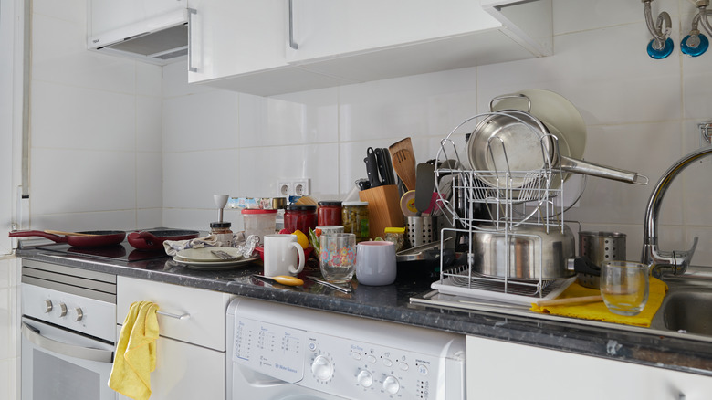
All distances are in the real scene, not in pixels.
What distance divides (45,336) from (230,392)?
887 millimetres

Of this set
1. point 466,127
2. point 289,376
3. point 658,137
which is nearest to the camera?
point 289,376

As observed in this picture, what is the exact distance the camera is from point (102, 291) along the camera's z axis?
56.0 inches

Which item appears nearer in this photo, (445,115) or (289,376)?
(289,376)

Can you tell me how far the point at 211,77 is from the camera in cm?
160

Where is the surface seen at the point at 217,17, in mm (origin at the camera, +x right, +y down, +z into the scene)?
(-465, -612, 1580)

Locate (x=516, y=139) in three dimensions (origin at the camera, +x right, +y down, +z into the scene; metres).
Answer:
(0.37, -0.14, 1.09)

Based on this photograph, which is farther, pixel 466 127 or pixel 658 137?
pixel 466 127

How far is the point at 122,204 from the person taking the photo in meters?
2.19

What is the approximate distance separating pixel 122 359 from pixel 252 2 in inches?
43.8

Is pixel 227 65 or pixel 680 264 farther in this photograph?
pixel 227 65

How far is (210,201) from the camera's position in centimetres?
216

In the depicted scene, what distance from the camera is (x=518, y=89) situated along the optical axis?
1373 millimetres

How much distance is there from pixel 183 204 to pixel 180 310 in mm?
1135

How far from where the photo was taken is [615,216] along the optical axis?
4.09 feet

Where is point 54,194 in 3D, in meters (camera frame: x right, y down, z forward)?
(-1.24, -0.02, 1.93)

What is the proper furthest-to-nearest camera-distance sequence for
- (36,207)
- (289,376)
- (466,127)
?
(36,207) → (466,127) → (289,376)

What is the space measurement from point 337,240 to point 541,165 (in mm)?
487

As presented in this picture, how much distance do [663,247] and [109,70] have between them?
7.30 ft

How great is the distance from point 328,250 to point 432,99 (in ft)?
2.26

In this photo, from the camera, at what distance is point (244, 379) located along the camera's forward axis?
1.08 metres

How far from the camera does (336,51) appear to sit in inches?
51.8

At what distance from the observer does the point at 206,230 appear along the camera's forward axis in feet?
7.10
